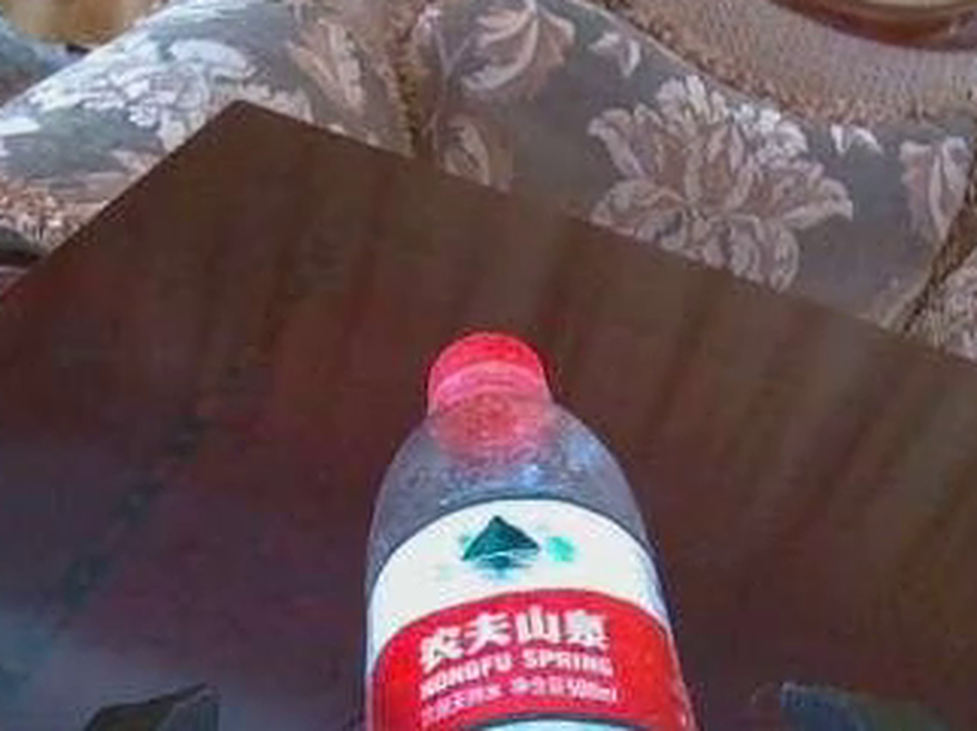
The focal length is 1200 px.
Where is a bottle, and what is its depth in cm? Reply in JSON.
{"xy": [523, 680], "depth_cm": 20.8}
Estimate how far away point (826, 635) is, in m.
0.330
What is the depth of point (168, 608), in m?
0.281
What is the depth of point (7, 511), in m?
0.293
